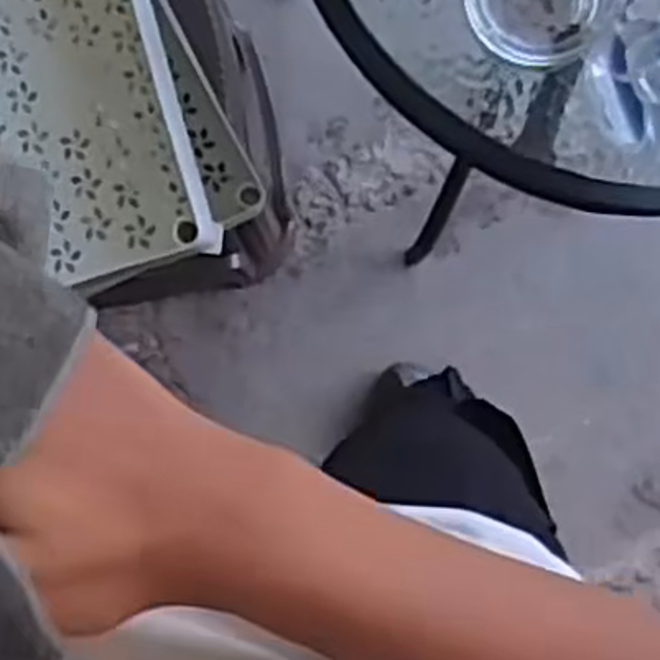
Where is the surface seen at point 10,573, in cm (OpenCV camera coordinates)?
(-8.2, 6.2, 27.9)

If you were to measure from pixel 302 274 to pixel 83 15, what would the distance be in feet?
2.138

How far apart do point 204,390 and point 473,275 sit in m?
0.421

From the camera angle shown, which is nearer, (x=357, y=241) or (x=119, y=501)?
(x=119, y=501)

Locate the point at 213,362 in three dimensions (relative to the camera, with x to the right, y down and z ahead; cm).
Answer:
(-16.3, 4.6, 151.4)

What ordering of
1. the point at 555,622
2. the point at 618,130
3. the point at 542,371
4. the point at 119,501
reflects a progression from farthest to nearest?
the point at 542,371 > the point at 618,130 > the point at 555,622 > the point at 119,501

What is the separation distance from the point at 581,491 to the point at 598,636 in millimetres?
1272

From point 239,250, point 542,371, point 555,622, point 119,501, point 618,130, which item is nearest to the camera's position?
point 119,501

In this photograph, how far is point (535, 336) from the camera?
1.576m

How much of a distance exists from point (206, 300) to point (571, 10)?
0.846 metres

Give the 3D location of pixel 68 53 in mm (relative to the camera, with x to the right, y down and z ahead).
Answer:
(-226, -239, 941)

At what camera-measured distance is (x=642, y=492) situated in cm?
155.3

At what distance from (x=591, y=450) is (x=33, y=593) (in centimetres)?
136.8

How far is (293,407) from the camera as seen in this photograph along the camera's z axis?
1.554 meters

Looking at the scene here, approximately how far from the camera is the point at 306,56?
1539 mm

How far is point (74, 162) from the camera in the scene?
0.942 metres

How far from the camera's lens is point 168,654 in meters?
0.411

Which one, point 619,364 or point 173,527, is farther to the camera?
point 619,364

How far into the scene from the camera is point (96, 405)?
1.020 feet

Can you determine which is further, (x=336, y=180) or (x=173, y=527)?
(x=336, y=180)

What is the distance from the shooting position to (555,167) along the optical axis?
2.700ft

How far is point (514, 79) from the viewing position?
80.5 cm

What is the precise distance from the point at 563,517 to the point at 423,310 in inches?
14.37
